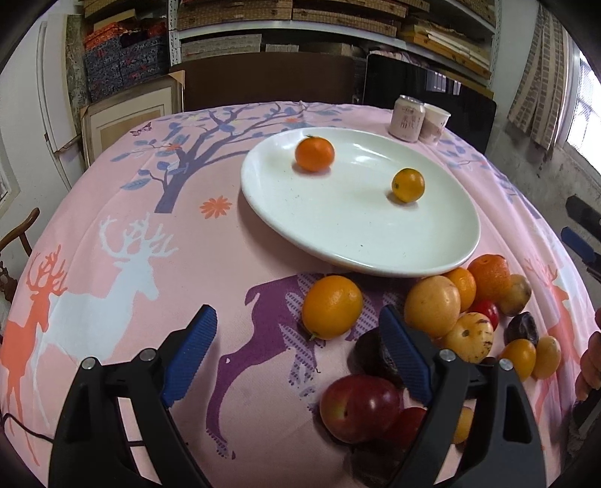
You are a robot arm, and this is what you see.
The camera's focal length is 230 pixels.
1. Estimate the depth separation of point (435, 238) relative to point (231, 333).
about 58 mm
2. Which is nearer to us in this shot, point (134, 405) or point (262, 201)?
point (134, 405)
3. So how far away from us is point (252, 104) in this picture?
about 477 mm
4. Tell me how far into the scene point (454, 211) sits, measured from the camera.
about 216 mm
5. Depth reading at point (118, 313)?
about 134 mm
